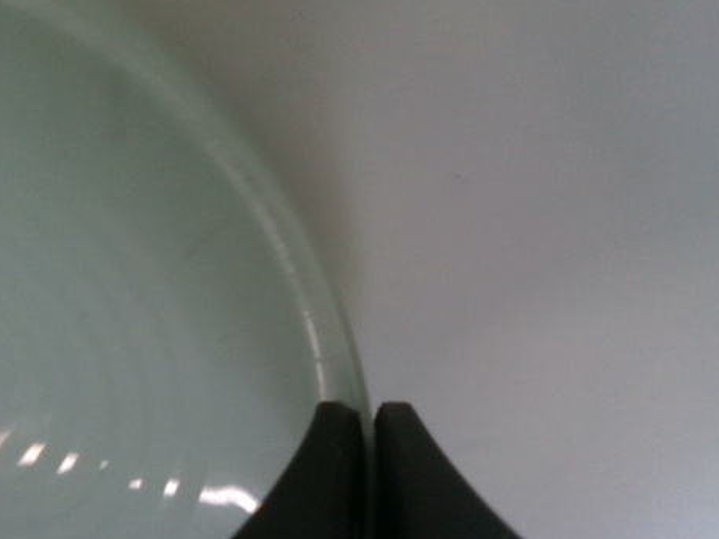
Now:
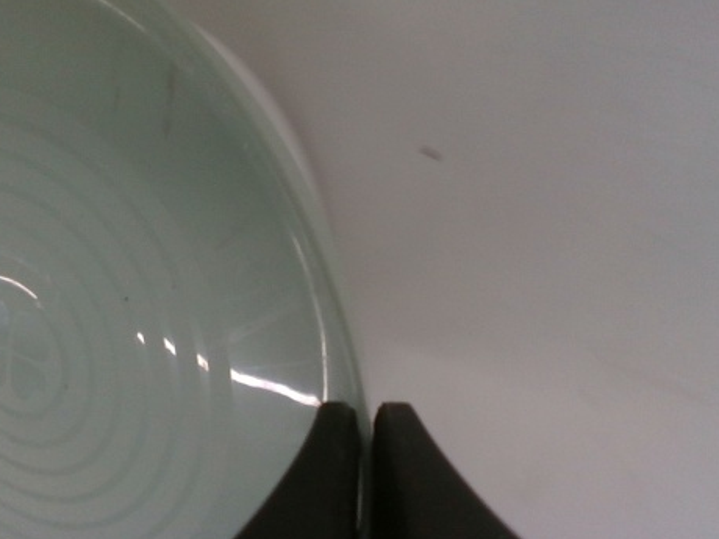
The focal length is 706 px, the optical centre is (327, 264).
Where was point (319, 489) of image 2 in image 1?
on the gripper
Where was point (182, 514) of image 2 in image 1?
out of view
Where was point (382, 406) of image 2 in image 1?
on the gripper
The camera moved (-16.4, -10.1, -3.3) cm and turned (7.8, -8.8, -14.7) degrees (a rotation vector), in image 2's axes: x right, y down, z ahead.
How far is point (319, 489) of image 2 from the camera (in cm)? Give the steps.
In image 1: it moves with the camera, so can't triangulate
Estimated depth ~ 8.6 cm
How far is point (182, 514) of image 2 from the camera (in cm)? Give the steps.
In image 1: out of view, so can't triangulate
Estimated depth ~ 15.5 cm
